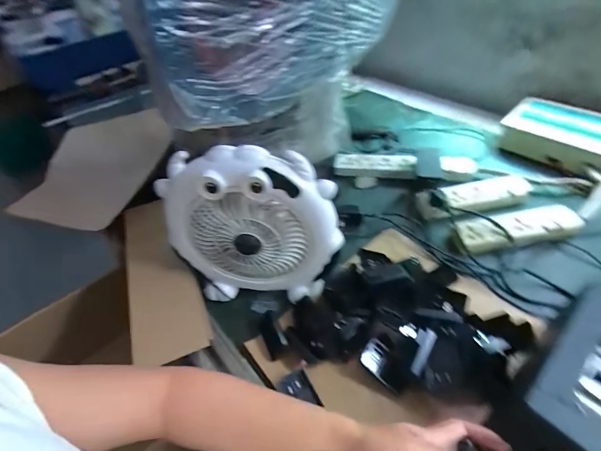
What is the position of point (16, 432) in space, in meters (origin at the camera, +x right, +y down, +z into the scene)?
(-0.189, 0.138, 0.207)

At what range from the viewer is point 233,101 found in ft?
1.449

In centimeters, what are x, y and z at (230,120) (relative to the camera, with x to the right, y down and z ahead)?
(-10.2, -15.3, 45.5)

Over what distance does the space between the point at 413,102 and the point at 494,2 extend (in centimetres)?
31.5

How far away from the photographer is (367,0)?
1.650 ft

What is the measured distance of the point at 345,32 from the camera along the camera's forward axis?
1.668ft

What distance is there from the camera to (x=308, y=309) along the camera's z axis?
0.504m

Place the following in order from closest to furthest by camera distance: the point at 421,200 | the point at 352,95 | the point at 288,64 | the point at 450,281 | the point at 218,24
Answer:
the point at 218,24 → the point at 288,64 → the point at 450,281 → the point at 421,200 → the point at 352,95

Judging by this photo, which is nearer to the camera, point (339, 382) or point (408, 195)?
point (339, 382)

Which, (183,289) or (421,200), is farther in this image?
(421,200)

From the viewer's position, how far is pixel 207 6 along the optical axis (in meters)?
0.353

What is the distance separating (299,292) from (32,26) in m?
2.153

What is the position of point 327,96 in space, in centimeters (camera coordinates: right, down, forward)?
(4.8, -23.3, 56.3)

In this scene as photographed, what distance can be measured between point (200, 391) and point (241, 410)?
4.9cm

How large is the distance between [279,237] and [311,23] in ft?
1.038

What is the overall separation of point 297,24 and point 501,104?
76.7 cm

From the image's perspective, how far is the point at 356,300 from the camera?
1.569 ft

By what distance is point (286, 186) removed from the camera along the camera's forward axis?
1.293ft

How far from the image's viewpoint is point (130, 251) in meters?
0.542

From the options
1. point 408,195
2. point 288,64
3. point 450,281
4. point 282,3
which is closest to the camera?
point 282,3

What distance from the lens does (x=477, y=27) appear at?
0.768 meters

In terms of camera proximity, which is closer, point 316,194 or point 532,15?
point 316,194

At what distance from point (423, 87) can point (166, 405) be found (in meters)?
1.035
